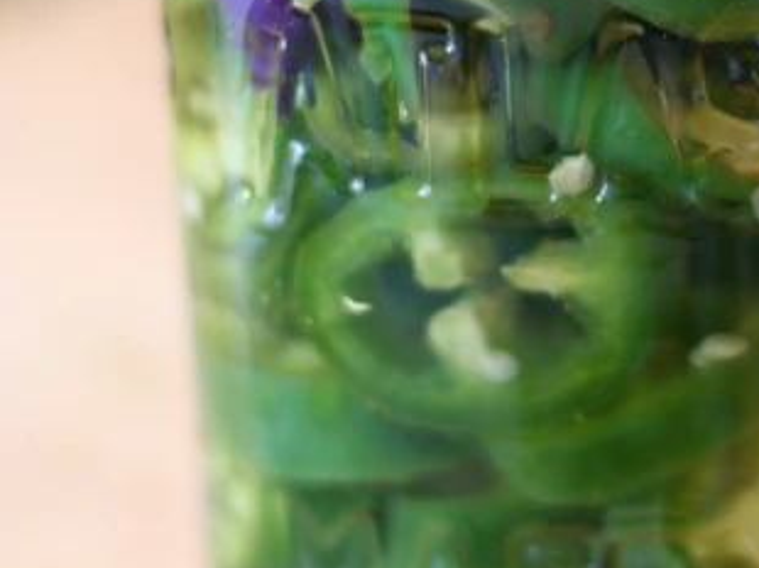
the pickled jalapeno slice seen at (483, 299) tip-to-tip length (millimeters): 33
